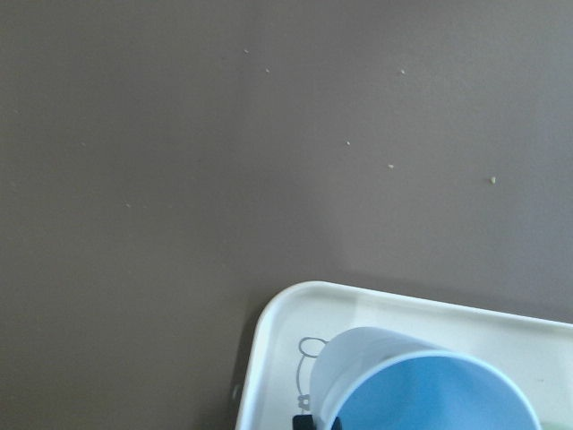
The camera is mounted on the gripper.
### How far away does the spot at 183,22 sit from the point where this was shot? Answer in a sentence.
The spot at 183,22 lies at roughly 24.6 cm from the camera.

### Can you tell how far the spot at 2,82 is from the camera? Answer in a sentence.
The depth of the spot at 2,82 is 23.1 cm.

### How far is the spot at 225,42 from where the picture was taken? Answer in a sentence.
The estimated depth of the spot at 225,42 from the camera is 25.0 cm.

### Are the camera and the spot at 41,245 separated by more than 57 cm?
No.

